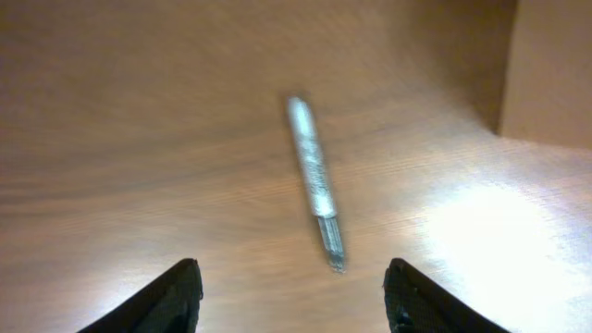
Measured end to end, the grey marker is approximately 14 centimetres.
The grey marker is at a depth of 21 centimetres.
